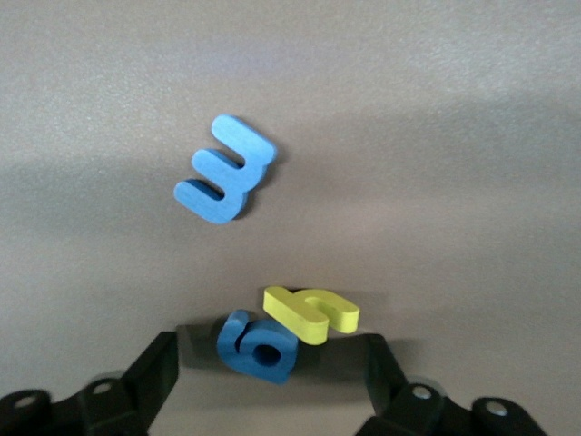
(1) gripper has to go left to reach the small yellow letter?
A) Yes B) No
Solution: B) No
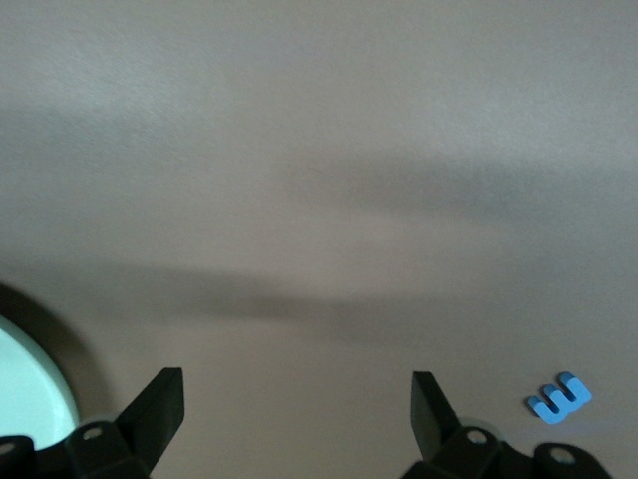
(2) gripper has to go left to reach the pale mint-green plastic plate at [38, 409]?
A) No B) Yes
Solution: B) Yes
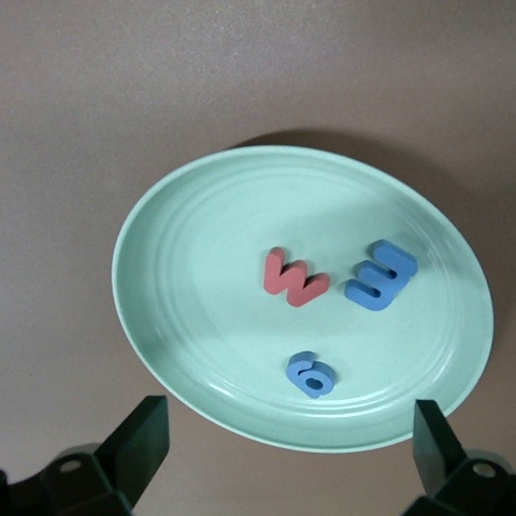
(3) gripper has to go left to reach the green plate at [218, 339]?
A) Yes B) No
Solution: A) Yes
